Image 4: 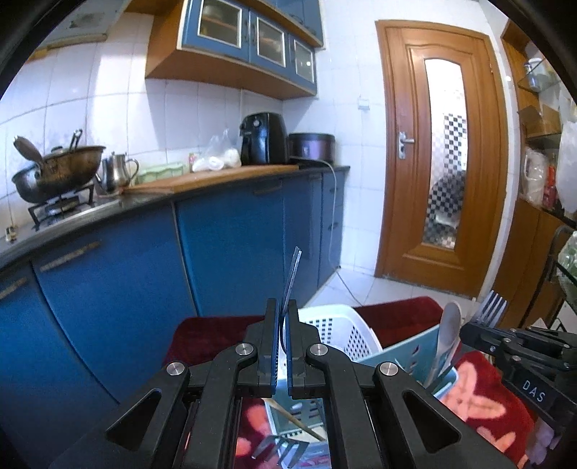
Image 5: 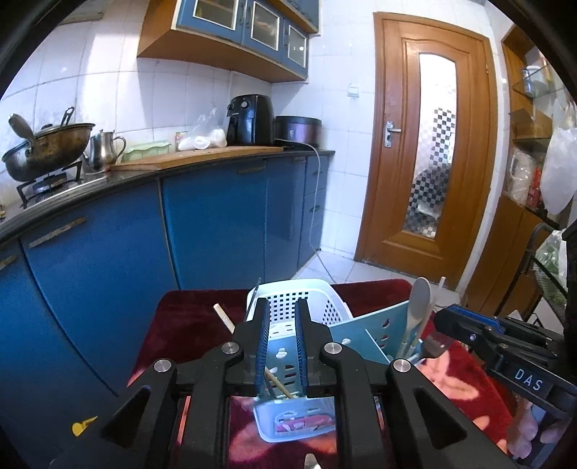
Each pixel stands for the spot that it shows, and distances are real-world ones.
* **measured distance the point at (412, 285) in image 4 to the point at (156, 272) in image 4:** 158.7 centimeters
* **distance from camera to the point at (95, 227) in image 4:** 32.6 centimeters
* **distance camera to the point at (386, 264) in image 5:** 153.8 centimeters
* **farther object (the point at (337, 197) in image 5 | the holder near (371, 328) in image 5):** the point at (337, 197) in image 5
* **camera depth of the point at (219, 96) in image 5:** 105.3 centimeters
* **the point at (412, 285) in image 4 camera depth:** 142.2 centimeters
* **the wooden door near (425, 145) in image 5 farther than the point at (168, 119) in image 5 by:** 24.3 centimeters
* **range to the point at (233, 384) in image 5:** 6.5 centimeters
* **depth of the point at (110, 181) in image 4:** 61.0 centimeters
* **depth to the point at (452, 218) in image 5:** 116.6 centimeters
